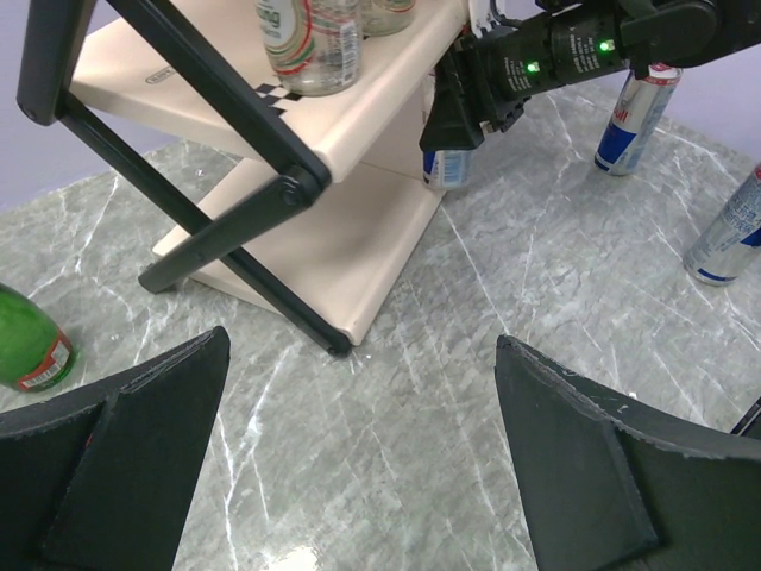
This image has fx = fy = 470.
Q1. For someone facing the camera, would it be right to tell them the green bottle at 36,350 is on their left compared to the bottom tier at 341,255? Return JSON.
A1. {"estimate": "no"}

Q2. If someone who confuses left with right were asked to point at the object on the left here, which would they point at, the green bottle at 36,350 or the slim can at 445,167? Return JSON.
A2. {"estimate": "the slim can"}

